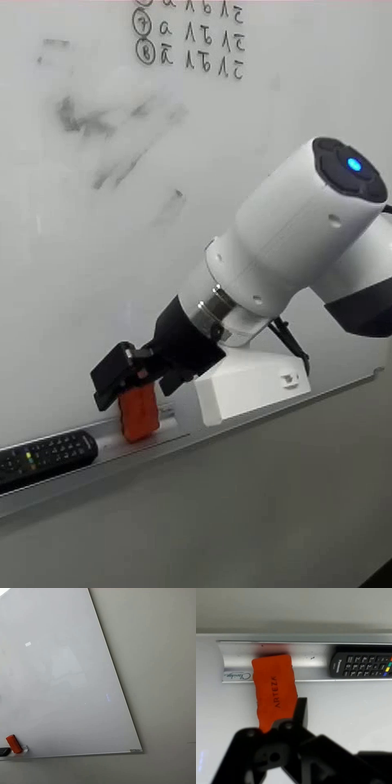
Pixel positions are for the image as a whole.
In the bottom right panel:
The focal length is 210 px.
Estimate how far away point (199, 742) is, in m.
0.32
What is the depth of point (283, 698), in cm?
26.1
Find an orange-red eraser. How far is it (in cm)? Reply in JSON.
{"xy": [275, 686], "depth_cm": 26.0}
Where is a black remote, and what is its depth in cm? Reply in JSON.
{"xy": [382, 664], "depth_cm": 31.4}
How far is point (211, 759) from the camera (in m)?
0.33
